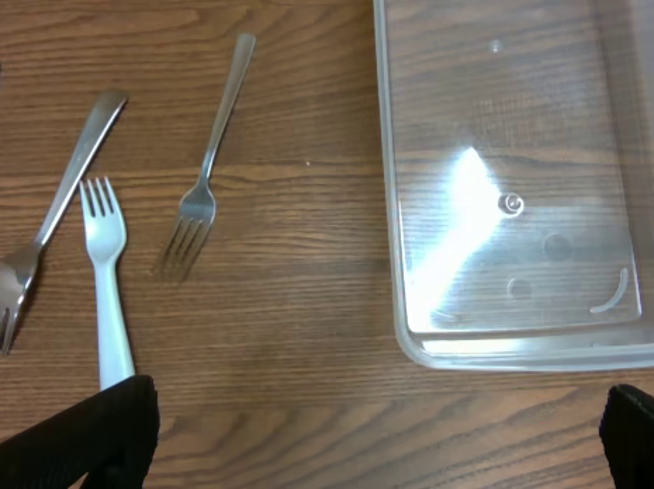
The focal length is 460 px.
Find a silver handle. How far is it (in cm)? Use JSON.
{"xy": [110, 103], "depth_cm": 31.3}
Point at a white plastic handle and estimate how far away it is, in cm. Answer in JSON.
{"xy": [117, 364], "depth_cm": 27.8}
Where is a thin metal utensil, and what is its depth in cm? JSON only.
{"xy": [7, 285], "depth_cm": 28.0}
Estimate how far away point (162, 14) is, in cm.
32.9
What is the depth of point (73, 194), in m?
0.300
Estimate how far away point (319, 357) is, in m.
0.287
